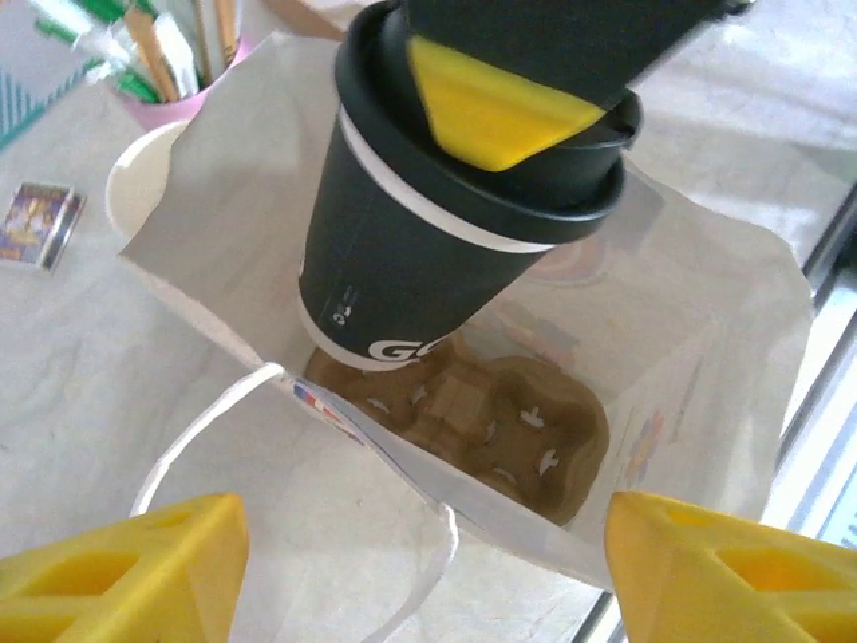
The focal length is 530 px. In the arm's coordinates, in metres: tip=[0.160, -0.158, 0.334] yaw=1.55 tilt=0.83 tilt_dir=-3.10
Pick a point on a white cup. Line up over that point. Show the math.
White cup: pixel (138, 174)
Where the gripper would land: (457, 528)
Offset right in the image ≈ -0.183 m
Offset up in the image ≈ 0.201 m
Image right, in the arm's axes = (cos(yaw), sin(yaw)) = (cos(1.55), sin(1.55)) = (0.021, 1.000)
Image up, in the arm's axes = (-sin(yaw), cos(yaw)) = (-1.000, 0.021)
Move = offset right · image right + offset up · image up = -0.183 · (0.021, 1.000) + 0.201 · (-1.000, 0.021) = (-0.205, -0.179) m
Target = tip + move = (0.160, -0.158) + (-0.205, -0.179) = (-0.045, -0.337) m
Distance to move = √((-0.205)² + (-0.179)²) = 0.272 m
Lined up to begin with (within 0.02 m)? 0.272 ≥ 0.02, so no
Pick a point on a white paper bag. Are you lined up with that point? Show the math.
White paper bag: pixel (676, 311)
Where the gripper would land: (457, 528)
Offset right in the image ≈ 0.102 m
Offset up in the image ≈ 0.086 m
Image right, in the arm's axes = (cos(yaw), sin(yaw)) = (cos(1.55), sin(1.55)) = (0.021, 1.000)
Image up, in the arm's axes = (-sin(yaw), cos(yaw)) = (-1.000, 0.021)
Move = offset right · image right + offset up · image up = 0.102 · (0.021, 1.000) + 0.086 · (-1.000, 0.021) = (-0.084, 0.104) m
Target = tip + move = (0.160, -0.158) + (-0.084, 0.104) = (0.076, -0.054) m
Distance to move = √((-0.084)² + 0.104²) = 0.134 m
Lined up (within 0.02 m)? 0.134 ≥ 0.02, so no
